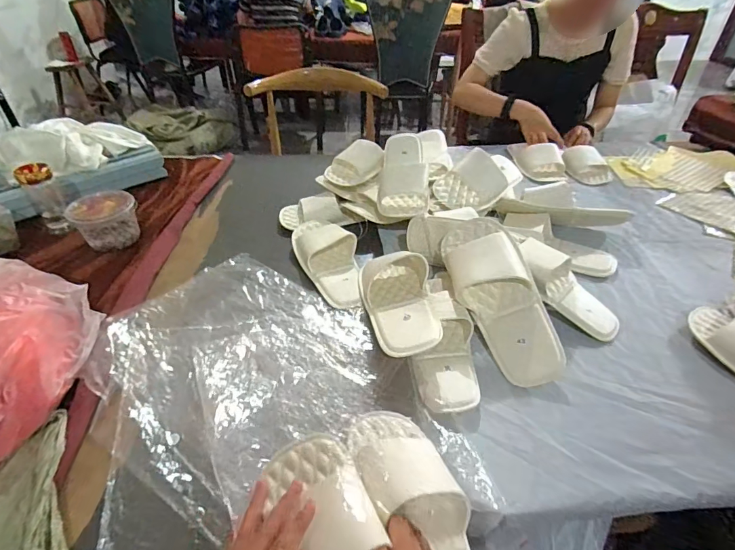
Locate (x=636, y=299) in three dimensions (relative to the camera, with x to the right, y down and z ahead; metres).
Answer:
(0.432, 0.040, 0.657)

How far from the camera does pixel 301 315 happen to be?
0.63m

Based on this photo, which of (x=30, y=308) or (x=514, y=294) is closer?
(x=30, y=308)

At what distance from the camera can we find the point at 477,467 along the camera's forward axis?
43.4cm

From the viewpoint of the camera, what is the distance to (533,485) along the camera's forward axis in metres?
0.46

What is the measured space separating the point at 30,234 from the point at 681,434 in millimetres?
1124

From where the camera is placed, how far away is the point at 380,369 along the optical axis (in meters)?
0.57

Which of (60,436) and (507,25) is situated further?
(507,25)

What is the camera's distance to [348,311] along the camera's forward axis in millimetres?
639

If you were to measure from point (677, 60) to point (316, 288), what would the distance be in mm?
1514

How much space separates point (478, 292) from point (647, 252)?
1.234ft

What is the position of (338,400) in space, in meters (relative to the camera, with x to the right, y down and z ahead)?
(-0.038, 0.164, 0.532)

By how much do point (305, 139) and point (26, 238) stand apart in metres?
2.09

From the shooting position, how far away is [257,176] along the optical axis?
102.8cm

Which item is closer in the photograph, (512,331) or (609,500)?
(609,500)

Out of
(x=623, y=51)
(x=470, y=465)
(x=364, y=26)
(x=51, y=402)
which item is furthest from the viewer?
(x=364, y=26)

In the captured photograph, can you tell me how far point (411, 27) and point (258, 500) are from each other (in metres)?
2.07

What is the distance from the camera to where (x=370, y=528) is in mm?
351

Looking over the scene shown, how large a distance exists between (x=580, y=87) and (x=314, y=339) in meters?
1.05

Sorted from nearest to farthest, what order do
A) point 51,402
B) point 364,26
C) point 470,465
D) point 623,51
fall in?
1. point 470,465
2. point 51,402
3. point 623,51
4. point 364,26

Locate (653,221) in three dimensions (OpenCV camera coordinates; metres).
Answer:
(0.572, -0.108, 0.819)

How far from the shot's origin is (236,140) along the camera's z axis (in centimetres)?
240.8

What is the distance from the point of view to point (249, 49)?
83.70 inches
